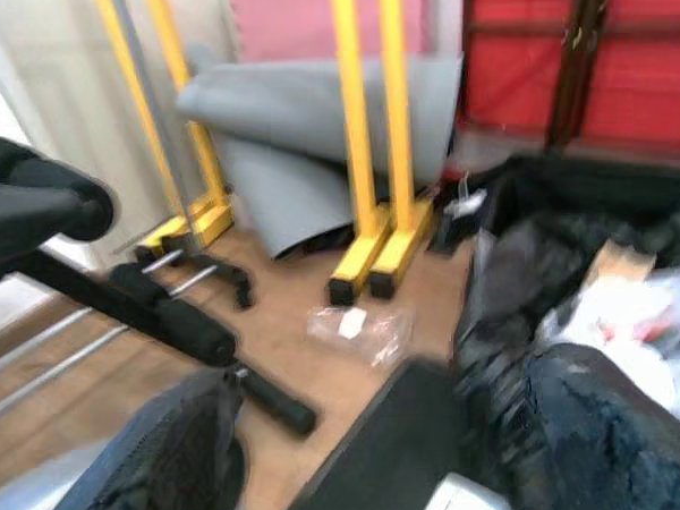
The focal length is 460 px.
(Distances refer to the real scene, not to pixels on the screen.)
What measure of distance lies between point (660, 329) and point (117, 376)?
35.50 inches

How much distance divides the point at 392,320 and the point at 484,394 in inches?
13.95

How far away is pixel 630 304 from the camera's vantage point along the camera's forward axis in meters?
0.606

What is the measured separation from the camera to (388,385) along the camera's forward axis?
0.789 meters

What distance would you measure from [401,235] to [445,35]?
18.43 inches

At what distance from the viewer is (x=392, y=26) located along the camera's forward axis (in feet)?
2.546

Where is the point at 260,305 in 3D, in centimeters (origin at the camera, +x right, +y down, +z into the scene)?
(-16.9, 10.7, 98.3)

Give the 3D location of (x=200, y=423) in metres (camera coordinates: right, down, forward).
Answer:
(-0.025, 0.030, 0.084)

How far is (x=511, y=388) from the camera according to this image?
53.1 cm

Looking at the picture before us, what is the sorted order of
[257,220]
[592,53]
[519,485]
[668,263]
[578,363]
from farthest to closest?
[257,220]
[592,53]
[668,263]
[519,485]
[578,363]

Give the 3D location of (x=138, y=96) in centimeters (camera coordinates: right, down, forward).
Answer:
(-45.0, -35.4, 102.4)

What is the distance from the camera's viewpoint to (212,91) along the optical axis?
96.7 cm

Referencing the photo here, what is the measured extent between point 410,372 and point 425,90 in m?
0.541

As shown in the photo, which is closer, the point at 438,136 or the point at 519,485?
the point at 519,485

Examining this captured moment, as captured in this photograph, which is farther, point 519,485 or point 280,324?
point 280,324

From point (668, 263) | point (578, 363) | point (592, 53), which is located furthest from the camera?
point (592, 53)

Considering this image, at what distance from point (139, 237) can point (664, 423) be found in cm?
132.9

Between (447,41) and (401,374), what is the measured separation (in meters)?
0.750

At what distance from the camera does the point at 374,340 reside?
84.1 centimetres

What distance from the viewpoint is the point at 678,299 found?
0.594 metres

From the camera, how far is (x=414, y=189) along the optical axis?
3.585 feet

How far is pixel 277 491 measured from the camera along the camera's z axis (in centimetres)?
67.8

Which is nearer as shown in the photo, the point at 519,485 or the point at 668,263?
the point at 519,485
